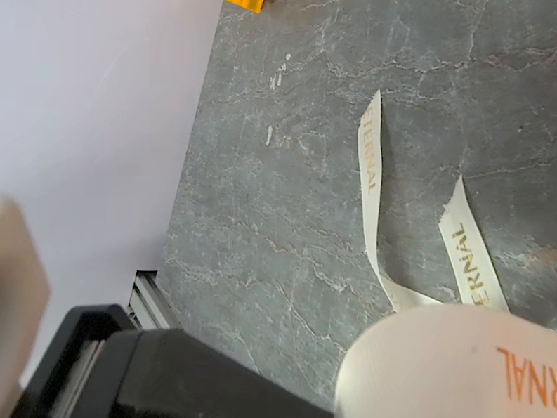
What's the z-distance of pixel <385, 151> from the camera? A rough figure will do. Pixel <385, 151> sits about 32 centimeters away.
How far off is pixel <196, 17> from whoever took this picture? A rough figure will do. 57 centimeters, roughly.
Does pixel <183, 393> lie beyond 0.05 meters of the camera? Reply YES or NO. YES
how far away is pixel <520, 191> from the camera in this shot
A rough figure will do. About 24 centimeters.
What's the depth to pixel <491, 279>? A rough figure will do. It's roughly 25 centimeters from the lens.
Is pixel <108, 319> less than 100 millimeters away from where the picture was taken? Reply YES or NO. NO
